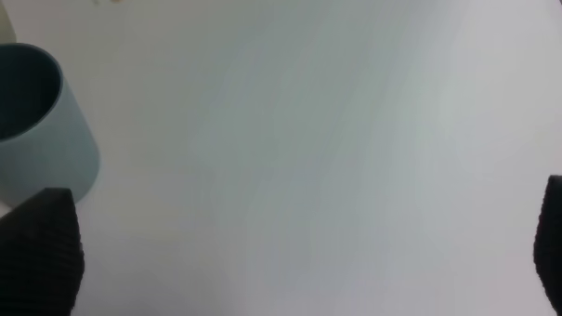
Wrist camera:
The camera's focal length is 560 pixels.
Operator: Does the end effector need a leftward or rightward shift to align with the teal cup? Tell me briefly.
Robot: The teal cup? left.
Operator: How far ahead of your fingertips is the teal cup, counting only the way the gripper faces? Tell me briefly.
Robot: 19.6 cm forward.
